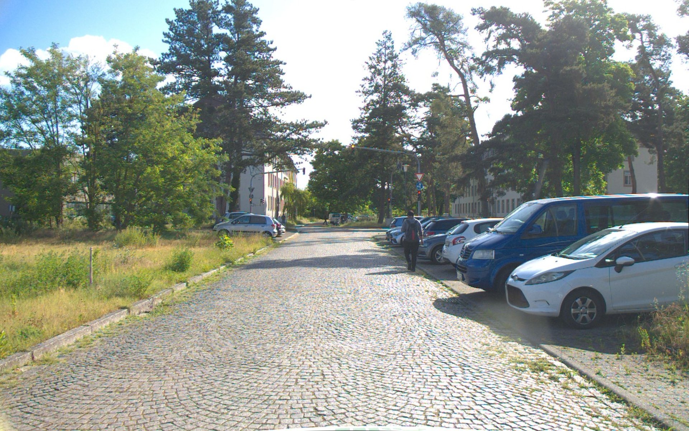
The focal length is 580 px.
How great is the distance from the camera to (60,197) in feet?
97.0

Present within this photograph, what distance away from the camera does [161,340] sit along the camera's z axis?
294 inches

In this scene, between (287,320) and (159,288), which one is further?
(159,288)

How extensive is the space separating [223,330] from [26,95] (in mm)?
30209

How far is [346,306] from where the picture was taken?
1011 cm

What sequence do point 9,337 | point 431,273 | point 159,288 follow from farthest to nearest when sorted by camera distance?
point 431,273, point 159,288, point 9,337

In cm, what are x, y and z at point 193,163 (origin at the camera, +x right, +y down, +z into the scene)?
(-862, -256, 3183)

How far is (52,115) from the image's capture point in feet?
98.7

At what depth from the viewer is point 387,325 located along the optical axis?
833 centimetres

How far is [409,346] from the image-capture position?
7.16 meters

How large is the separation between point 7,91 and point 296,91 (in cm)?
3032

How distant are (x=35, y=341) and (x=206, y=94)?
47208mm

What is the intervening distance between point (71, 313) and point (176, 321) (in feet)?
5.06

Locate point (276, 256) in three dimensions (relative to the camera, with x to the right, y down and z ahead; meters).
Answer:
(-2.83, 1.65, 22.39)

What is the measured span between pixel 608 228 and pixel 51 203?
2790 cm

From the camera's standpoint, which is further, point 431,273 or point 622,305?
point 431,273

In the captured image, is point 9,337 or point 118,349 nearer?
point 9,337

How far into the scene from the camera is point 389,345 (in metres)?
7.12

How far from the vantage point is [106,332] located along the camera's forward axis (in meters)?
8.23

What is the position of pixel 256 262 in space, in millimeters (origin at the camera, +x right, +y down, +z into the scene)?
(-3215, 1640, 19821)

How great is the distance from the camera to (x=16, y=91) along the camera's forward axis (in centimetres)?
3179

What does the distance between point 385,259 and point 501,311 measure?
10662 millimetres

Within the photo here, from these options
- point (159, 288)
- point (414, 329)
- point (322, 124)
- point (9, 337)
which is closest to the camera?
point (9, 337)
